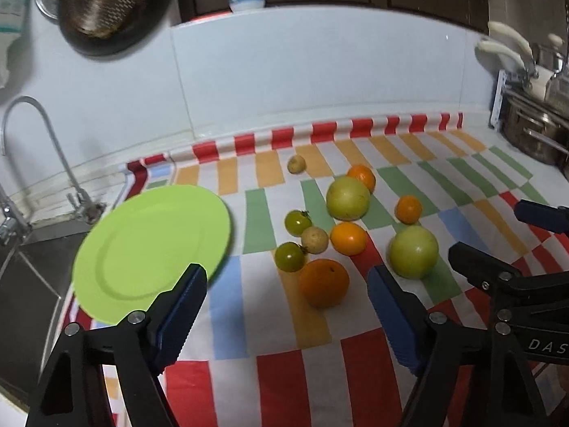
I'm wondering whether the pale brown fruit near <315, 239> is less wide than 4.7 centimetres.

yes

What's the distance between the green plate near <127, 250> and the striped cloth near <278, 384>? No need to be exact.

24 centimetres

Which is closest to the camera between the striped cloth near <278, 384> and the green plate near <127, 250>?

the striped cloth

